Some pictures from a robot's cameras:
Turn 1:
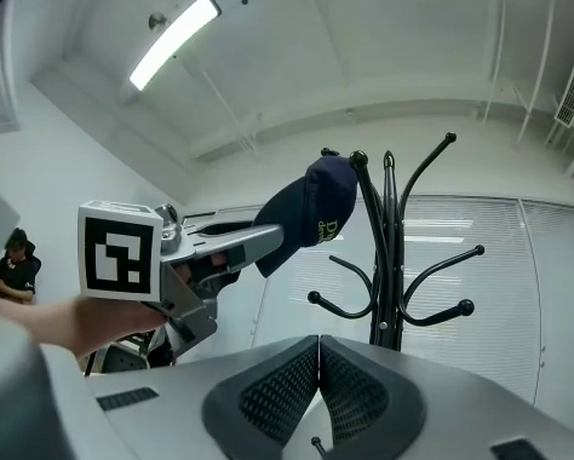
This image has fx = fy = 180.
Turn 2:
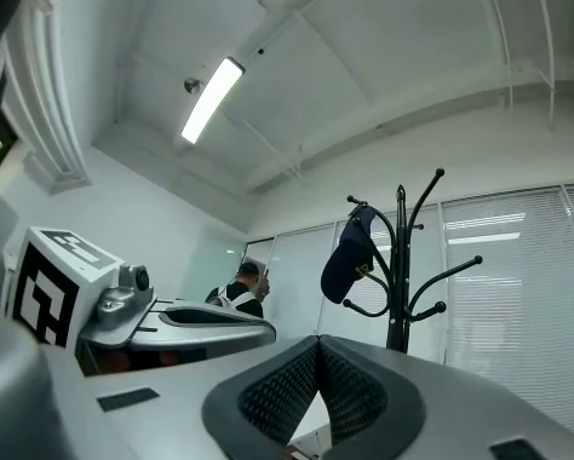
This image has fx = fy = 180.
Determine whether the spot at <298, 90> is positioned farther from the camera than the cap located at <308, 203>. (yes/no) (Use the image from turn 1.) Yes.
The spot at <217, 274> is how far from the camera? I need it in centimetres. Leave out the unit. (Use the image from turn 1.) 17.8
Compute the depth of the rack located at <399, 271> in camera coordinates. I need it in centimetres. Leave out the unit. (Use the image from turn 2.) 34.6
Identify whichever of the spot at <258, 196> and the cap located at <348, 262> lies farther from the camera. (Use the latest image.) spot at <258, 196>
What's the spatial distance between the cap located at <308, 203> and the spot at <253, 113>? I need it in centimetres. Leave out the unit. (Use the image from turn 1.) 227.4
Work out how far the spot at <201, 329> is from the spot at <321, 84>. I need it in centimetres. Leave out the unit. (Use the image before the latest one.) 206.6
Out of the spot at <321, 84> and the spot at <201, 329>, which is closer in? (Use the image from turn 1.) spot at <201, 329>
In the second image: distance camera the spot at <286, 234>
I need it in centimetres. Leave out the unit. 241.2
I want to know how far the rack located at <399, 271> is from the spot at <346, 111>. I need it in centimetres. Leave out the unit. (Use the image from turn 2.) 195.4
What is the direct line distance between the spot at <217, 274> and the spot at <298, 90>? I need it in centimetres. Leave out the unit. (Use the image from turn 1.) 208.0
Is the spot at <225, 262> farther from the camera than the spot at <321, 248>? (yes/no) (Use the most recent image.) Yes.
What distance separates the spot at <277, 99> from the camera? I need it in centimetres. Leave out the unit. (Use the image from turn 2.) 180.8
